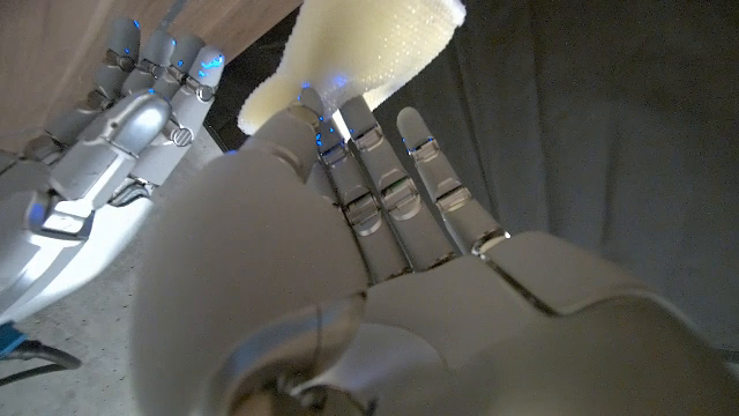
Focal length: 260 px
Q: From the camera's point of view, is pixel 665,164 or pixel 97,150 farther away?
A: Pixel 665,164 is farther.
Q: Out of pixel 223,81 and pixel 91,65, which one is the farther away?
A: Pixel 223,81, it's more distant.
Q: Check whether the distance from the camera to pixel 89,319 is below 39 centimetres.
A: No.
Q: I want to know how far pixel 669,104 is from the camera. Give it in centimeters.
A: The camera is 36.2 centimetres from pixel 669,104.
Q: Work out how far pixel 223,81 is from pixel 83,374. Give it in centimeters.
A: Somewhere around 75.8 centimetres.
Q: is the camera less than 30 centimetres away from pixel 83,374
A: No.
